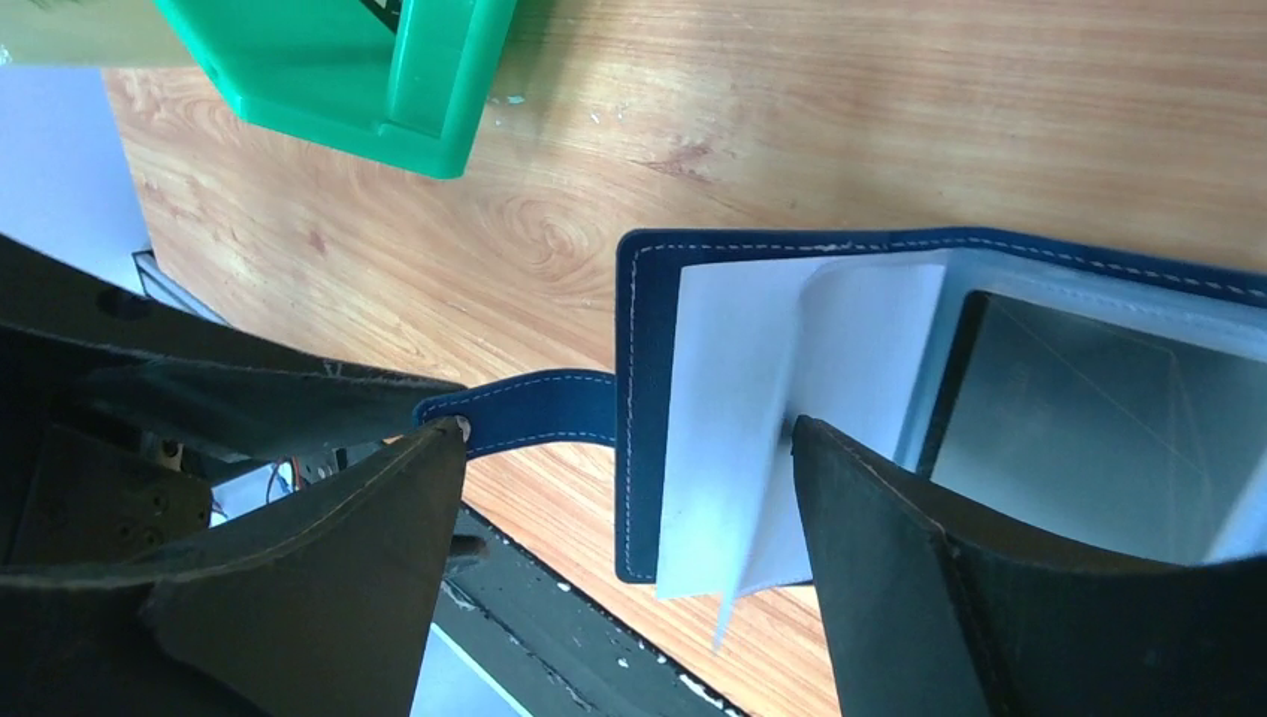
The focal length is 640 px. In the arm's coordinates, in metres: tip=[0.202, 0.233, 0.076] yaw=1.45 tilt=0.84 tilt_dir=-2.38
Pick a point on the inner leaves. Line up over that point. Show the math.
Inner leaves: pixel (747, 433)
Where the gripper would land: (628, 417)
Offset right in the image ≈ 0.028 m
Offset up in the image ≈ 0.002 m
Image right, in the arm's axes = (cos(yaw), sin(yaw)) = (cos(1.45), sin(1.45)) = (0.121, 0.993)
Image up, in the arm's axes = (-sin(yaw), cos(yaw)) = (-0.993, 0.121)
Move = offset right × image right + offset up × image up = 0.028 × (0.121, 0.993) + 0.002 × (-0.993, 0.121) = (0.001, 0.028) m
New position = tip + move = (0.202, 0.233) + (0.001, 0.028) = (0.203, 0.261) m
Distance to move = √(0.001² + 0.028²) = 0.028 m
Lined up to begin with (within 0.02 m)? 0.028 ≥ 0.02, so no
